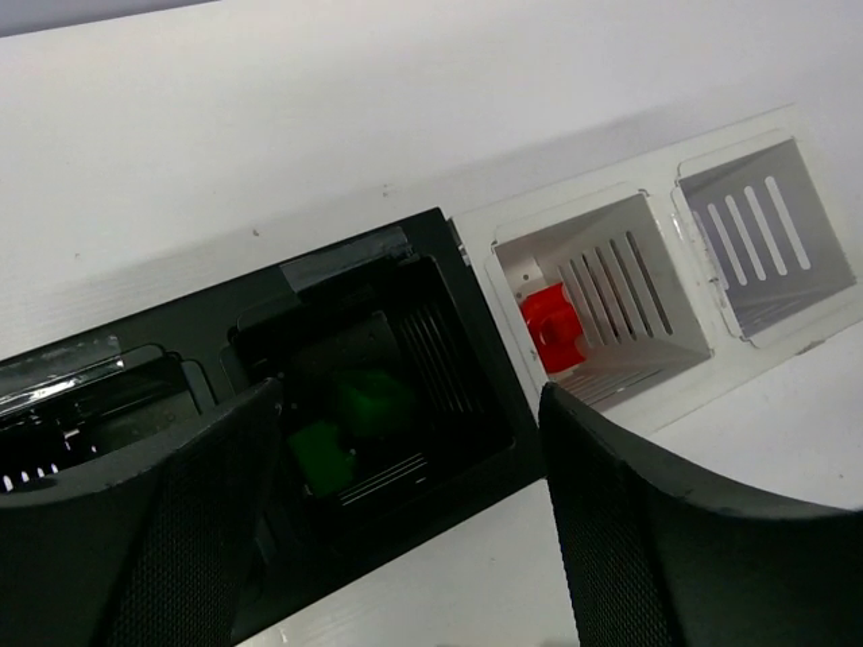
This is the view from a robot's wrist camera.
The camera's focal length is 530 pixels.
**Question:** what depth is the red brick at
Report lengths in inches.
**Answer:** 11.8 inches

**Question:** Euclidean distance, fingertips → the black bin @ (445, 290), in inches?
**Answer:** 2.1 inches

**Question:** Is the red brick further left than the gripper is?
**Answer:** No

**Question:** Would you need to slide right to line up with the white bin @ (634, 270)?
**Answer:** Yes

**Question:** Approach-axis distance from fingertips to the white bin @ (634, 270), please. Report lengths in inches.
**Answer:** 3.7 inches

